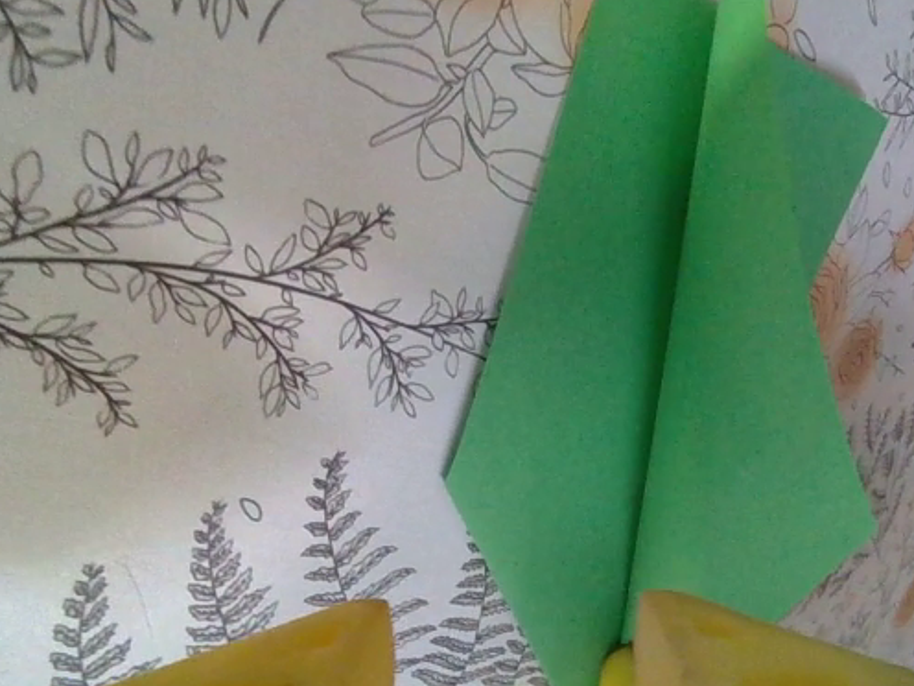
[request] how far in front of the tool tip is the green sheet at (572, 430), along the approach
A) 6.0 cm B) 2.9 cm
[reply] A)
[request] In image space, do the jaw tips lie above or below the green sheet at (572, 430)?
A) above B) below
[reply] B)
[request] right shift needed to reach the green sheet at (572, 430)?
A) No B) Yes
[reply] B)
